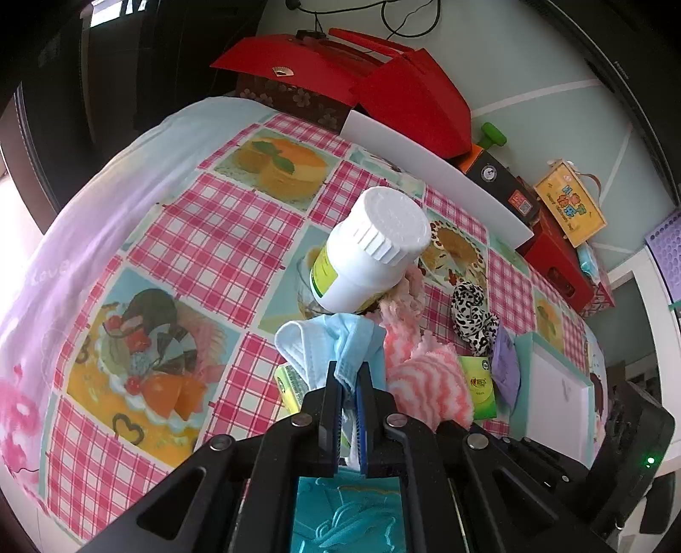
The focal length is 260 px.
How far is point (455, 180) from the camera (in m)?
0.370
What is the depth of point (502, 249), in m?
0.360
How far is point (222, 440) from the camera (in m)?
0.063
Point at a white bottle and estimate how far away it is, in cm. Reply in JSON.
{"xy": [367, 252], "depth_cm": 14.5}
